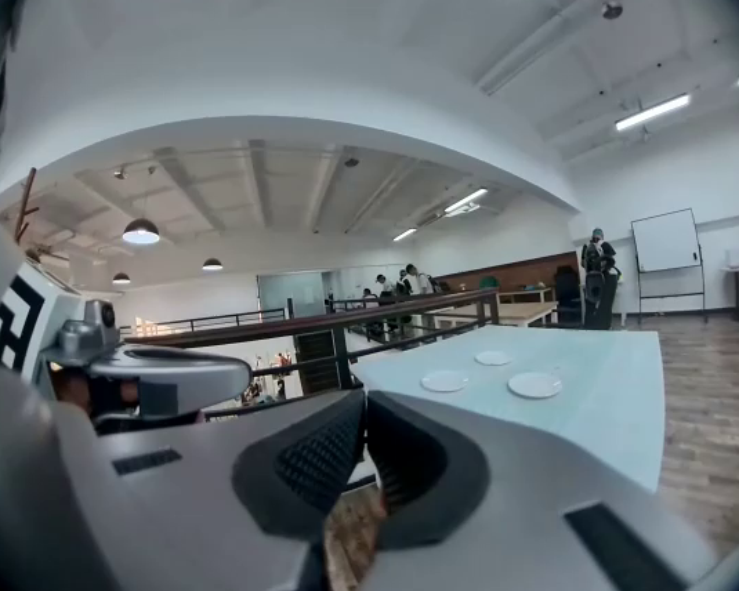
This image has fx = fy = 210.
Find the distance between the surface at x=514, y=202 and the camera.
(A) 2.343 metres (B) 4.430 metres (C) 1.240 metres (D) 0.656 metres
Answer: B
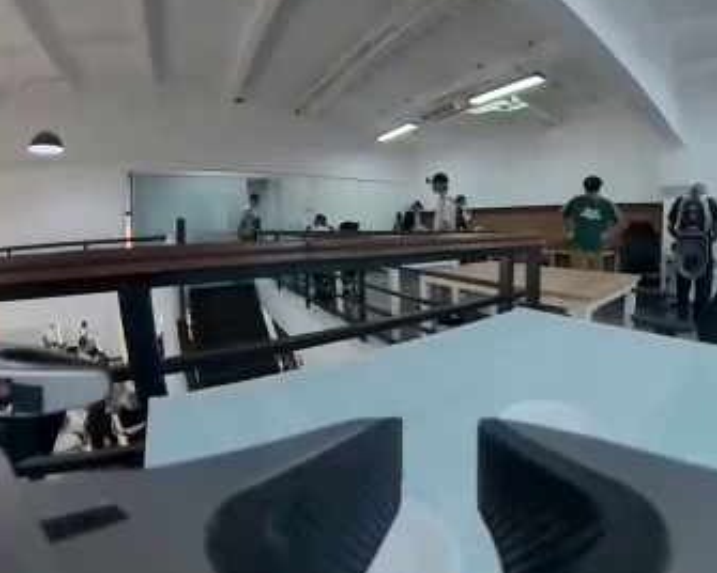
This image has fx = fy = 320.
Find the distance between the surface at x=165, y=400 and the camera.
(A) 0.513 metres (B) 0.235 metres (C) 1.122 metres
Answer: A
